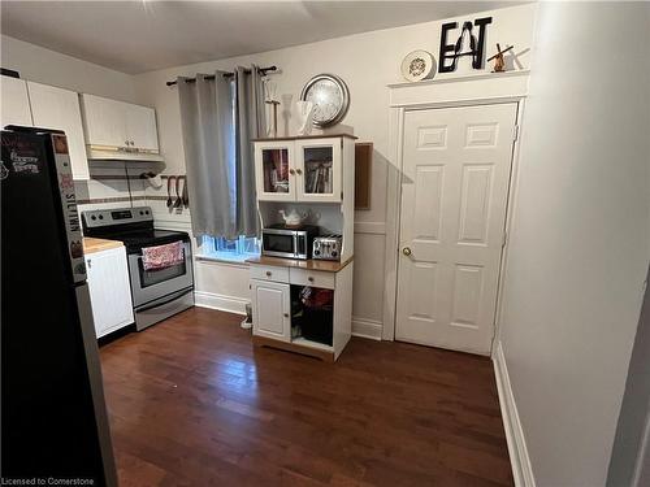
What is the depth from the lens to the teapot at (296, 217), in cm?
279.0
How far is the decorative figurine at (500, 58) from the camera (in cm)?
218.1
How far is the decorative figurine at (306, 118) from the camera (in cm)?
252.9
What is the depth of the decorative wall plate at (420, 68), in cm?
236.9
